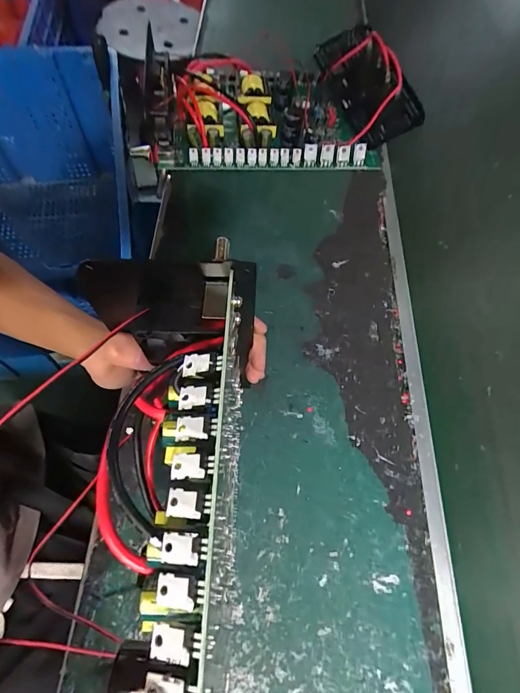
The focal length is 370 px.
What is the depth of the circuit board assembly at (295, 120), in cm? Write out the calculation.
Opposite edges: (142, 112), (423, 107)
True span ~ 35.1 cm
Span in pixels = sqrt((423 - 142)**2 + (112 - 107)**2) = 281 px
Depth = focal length * true span / span in pixels = 370 * 35.1 / 281 = 46.2 cm
